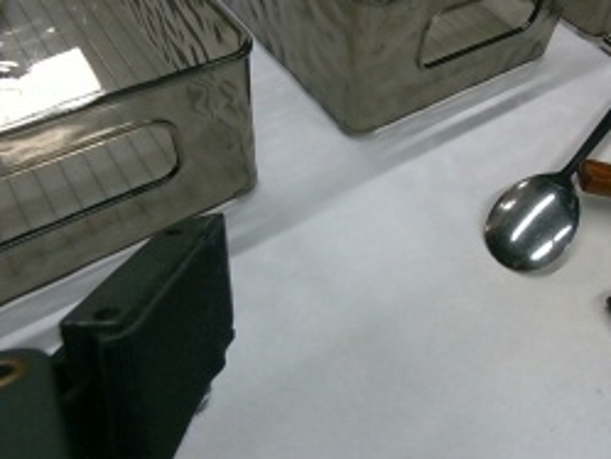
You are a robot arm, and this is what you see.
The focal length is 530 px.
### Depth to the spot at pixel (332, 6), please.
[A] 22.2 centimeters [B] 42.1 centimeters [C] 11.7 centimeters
A

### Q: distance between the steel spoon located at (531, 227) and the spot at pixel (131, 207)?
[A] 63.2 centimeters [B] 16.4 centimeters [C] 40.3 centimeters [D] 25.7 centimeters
B

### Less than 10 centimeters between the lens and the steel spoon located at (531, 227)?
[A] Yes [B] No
B

